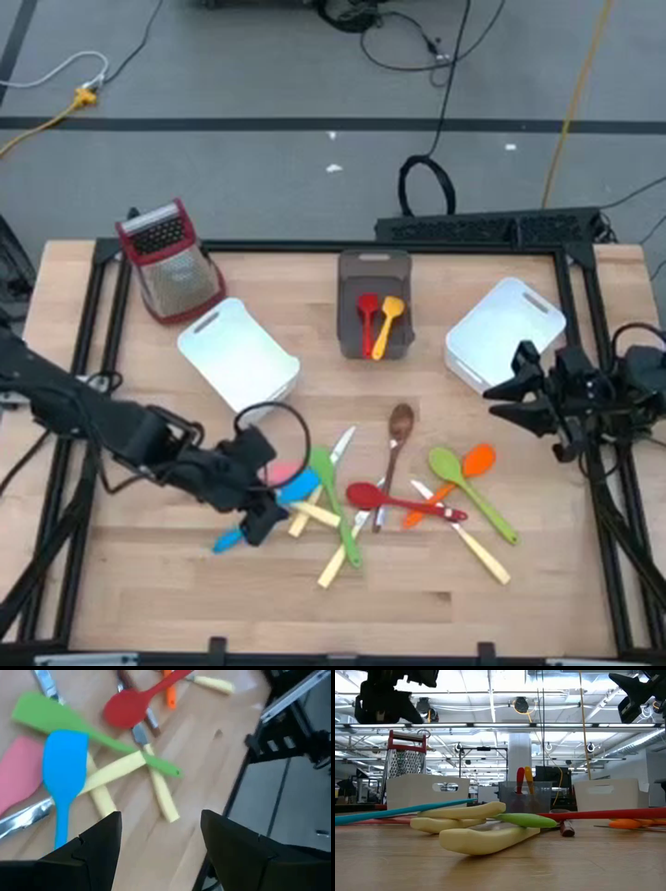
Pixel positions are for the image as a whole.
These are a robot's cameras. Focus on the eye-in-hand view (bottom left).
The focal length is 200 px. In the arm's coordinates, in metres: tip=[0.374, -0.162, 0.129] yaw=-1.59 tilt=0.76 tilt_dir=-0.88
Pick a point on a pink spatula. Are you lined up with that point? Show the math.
Pink spatula: pixel (10, 781)
Spot straight below the gripper: (81, 811)
Offset right in the image ~ -0.068 m
Offset up in the image ~ 0.027 m
Image right, in the arm's axes = (cos(yaw), sin(yaw)) = (cos(-1.59), sin(-1.59)) = (-0.019, -1.000)
Image up, in the arm's axes = (-sin(yaw), cos(yaw)) = (1.000, -0.019)
Move = offset right * image right + offset up * image up = -0.068 * (-0.019, -1.000) + 0.027 * (1.000, -0.019) = (0.028, 0.067) m
New position = tip + move = (0.374, -0.162) + (0.028, 0.067) = (0.402, -0.095) m
Distance to move = sqrt(0.028**2 + 0.067**2) = 0.073 m
Lined up (within 0.02 m)? 0.073 >= 0.02, so no
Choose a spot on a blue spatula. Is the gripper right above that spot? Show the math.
Blue spatula: pixel (64, 771)
Spot straight below the gripper: (81, 811)
Offset right in the image ~ -0.027 m
Offset up in the image ~ 0.036 m
Image right, in the arm's axes = (cos(yaw), sin(yaw)) = (cos(-1.59), sin(-1.59)) = (-0.019, -1.000)
Image up, in the arm's axes = (-sin(yaw), cos(yaw)) = (1.000, -0.019)
Move = offset right * image right + offset up * image up = -0.027 * (-0.019, -1.000) + 0.036 * (1.000, -0.019) = (0.037, 0.026) m
New position = tip + move = (0.374, -0.162) + (0.037, 0.026) = (0.411, -0.136) m
Distance to move = sqrt(0.037**2 + 0.026**2) = 0.045 m
Lined up (within 0.02 m)? 0.045 >= 0.02, so no
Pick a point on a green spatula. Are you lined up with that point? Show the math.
Green spatula: pixel (48, 715)
Spot straight below the gripper: (81, 811)
Offset right in the image ~ -0.040 m
Offset up in the image ~ 0.093 m
Image right, in the arm's axes = (cos(yaw), sin(yaw)) = (cos(-1.59), sin(-1.59)) = (-0.019, -1.000)
Image up, in the arm's axes = (-sin(yaw), cos(yaw)) = (1.000, -0.019)
Move = offset right * image right + offset up * image up = -0.040 * (-0.019, -1.000) + 0.093 * (1.000, -0.019) = (0.094, 0.038) m
New position = tip + move = (0.374, -0.162) + (0.094, 0.038) = (0.468, -0.124) m
Distance to move = sqrt(0.094**2 + 0.038**2) = 0.101 m
Lined up (within 0.02 m)? 0.101 >= 0.02, so no
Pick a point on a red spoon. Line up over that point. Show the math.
Red spoon: pixel (126, 708)
Spot straight below the gripper: (81, 811)
Offset right in the image ~ 0.046 m
Offset up in the image ~ 0.124 m
Image right, in the arm's axes = (cos(yaw), sin(yaw)) = (cos(-1.59), sin(-1.59)) = (-0.019, -1.000)
Image up, in the arm's axes = (-sin(yaw), cos(yaw)) = (1.000, -0.019)
Move = offset right * image right + offset up * image up = 0.046 * (-0.019, -1.000) + 0.124 * (1.000, -0.019) = (0.123, -0.048) m
New position = tip + move = (0.374, -0.162) + (0.123, -0.048) = (0.497, -0.210) m
Distance to move = sqrt(0.123**2 + (-0.048)**2) = 0.132 m
Lined up before moving (within 0.02 m)? 0.132 >= 0.02, so no
